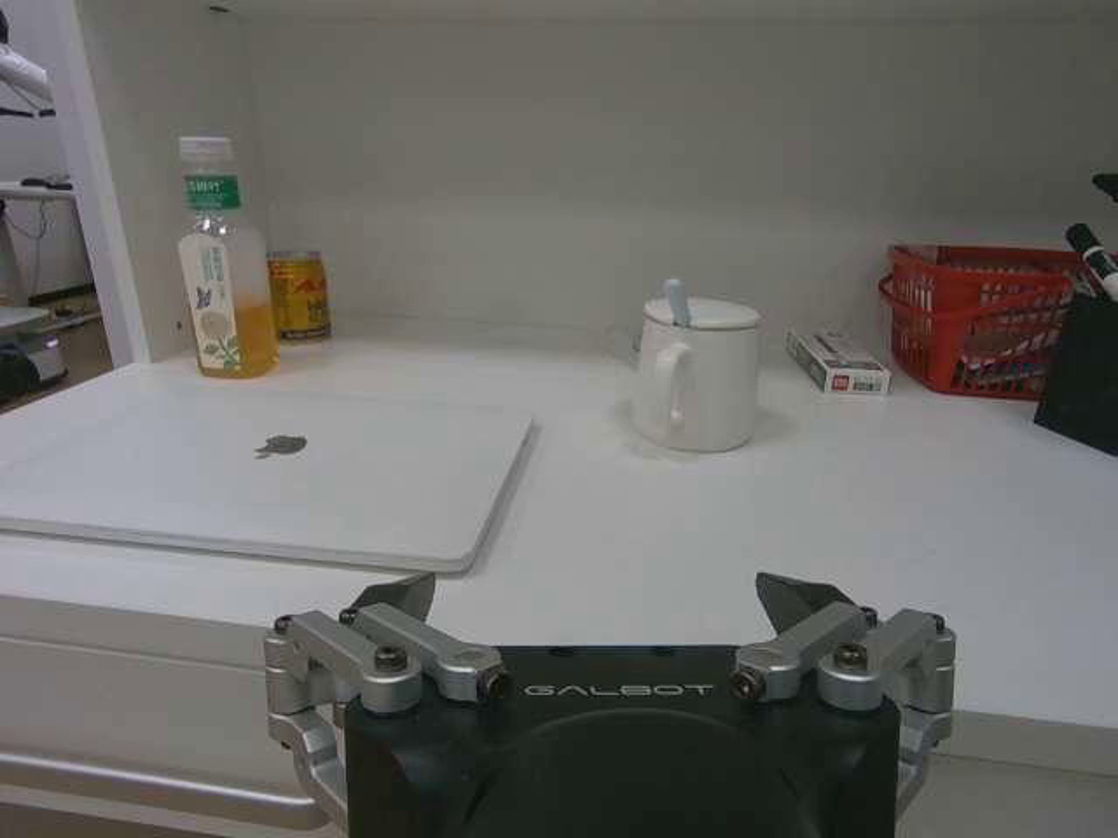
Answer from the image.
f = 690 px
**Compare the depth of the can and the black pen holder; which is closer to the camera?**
the black pen holder

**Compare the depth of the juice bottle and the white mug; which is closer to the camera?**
the white mug

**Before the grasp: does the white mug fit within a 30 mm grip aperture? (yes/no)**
no

